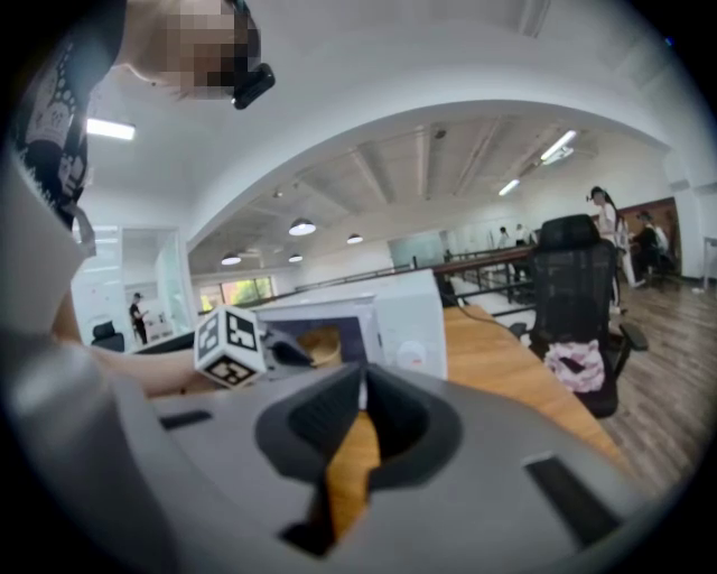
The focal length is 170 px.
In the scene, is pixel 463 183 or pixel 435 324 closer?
pixel 435 324

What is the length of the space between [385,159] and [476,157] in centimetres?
227.4

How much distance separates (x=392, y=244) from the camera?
18.282 ft

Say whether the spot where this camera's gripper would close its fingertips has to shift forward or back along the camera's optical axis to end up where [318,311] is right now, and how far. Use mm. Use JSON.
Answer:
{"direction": "forward", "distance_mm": 194}

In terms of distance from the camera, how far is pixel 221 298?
4874mm

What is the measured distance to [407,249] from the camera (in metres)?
5.451

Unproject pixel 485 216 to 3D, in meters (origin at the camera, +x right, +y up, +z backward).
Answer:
(3.965, 2.109, -4.504)

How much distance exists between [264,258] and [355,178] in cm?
392.0

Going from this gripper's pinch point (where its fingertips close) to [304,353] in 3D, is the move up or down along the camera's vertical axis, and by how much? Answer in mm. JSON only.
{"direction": "down", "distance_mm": 82}

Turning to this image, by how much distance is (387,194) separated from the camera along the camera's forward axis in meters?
5.170

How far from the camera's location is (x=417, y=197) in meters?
5.173

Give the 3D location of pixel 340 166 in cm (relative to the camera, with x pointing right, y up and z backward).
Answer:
(-52.8, 277.5, -354.7)

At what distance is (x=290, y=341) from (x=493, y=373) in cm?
46.4

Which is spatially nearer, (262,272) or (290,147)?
(290,147)

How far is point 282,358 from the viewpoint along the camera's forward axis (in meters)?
0.280

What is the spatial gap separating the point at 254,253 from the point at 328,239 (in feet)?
8.631

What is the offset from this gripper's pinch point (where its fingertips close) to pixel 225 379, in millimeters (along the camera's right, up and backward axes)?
(-168, -71, -57)

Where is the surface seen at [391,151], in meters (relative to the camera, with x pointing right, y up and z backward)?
(0.680, 3.024, -3.300)

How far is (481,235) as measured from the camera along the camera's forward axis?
4.611 metres

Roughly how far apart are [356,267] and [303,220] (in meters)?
2.821

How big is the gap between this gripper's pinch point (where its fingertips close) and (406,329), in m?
0.125

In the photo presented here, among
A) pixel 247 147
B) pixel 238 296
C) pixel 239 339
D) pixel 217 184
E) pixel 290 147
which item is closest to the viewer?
pixel 239 339

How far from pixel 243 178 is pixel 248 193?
186 mm

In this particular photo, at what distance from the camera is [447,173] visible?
13.418ft

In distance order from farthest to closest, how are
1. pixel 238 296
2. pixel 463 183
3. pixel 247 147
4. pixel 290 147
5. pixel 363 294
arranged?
pixel 238 296 > pixel 463 183 > pixel 247 147 > pixel 290 147 > pixel 363 294

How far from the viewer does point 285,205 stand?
4.414 metres

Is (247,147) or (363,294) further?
(247,147)
